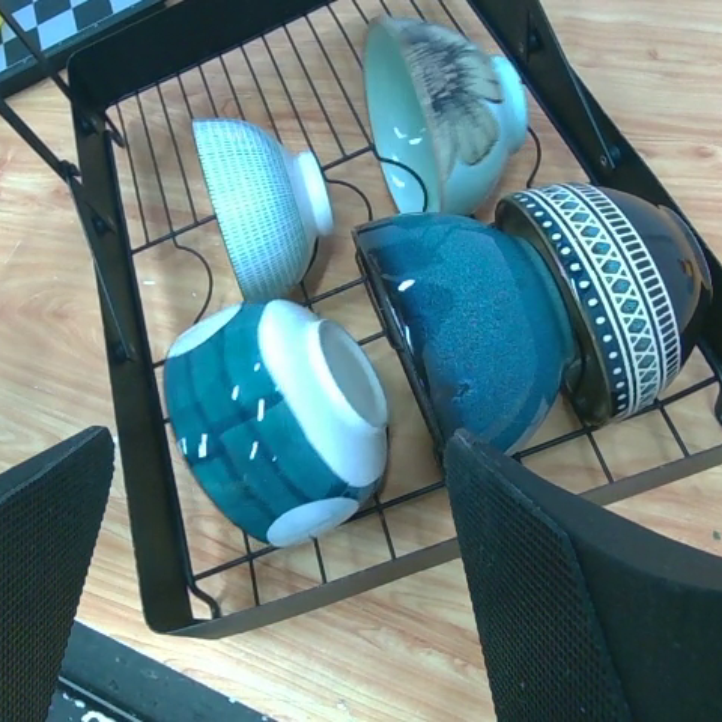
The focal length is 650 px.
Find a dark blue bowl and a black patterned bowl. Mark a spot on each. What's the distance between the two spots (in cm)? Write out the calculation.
Dark blue bowl: pixel (461, 282), depth ≈ 24.8 cm
Black patterned bowl: pixel (615, 244), depth ≈ 24.3 cm
Difference across the image ≈ 5.9 cm
Depth difference = 24.8 - 24.3 = 0.5 cm
Distance = sqrt(difference across the image^2 + depth difference^2) = sqrt(5.9^2 + 0.5^2) = 5.9 cm
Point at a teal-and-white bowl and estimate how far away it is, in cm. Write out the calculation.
Pixel: (269, 379)
Edge pixels: (218, 312), (343, 521)
Span in pixels = sqrt((343 - 218)^2 + (521 - 312)^2) = 244 px
True span ≈ 10.4 cm
Distance = focal length * true span / span in pixels = 650 * 10.4 / 244 = 27.7 cm
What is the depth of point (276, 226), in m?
0.32
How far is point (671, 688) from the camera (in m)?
0.06
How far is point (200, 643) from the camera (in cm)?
34.1
